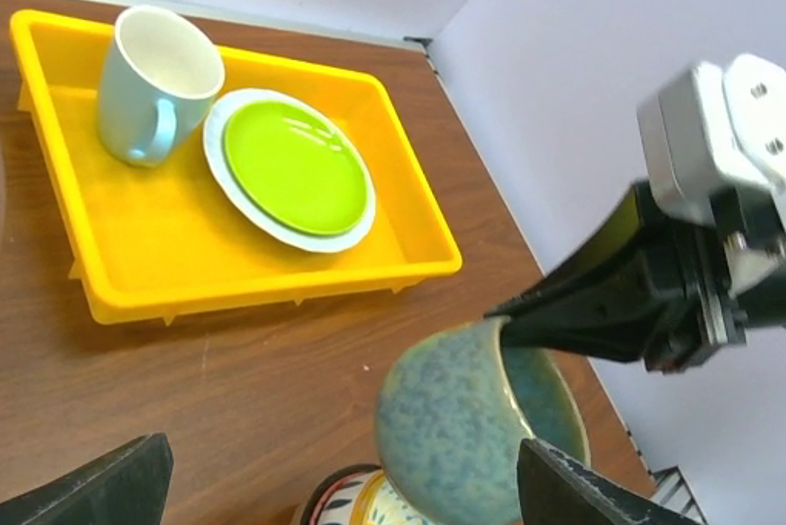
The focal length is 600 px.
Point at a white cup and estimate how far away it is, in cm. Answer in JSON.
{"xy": [148, 85], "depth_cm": 42.2}
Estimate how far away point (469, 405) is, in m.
0.276
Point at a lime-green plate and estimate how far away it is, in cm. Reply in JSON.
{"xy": [291, 163], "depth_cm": 57.1}
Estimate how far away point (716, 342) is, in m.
0.224
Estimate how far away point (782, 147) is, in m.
0.175
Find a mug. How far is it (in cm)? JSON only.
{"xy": [463, 431], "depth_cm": 27.6}
